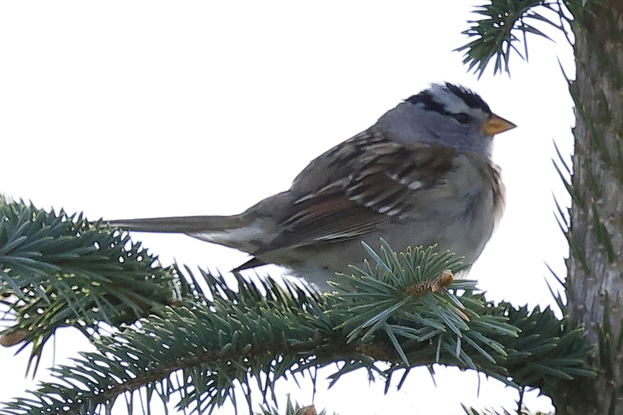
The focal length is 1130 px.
(1) Along the viewing direction, how far away is the white-crowned sparrow, in cm? A rough figure will do.
Solution: About 40 centimeters from the camera.
(2) Quick question, how long is the white-crowned sparrow, in cm? A rough figure will do.
Solution: That's around 15 centimeters.
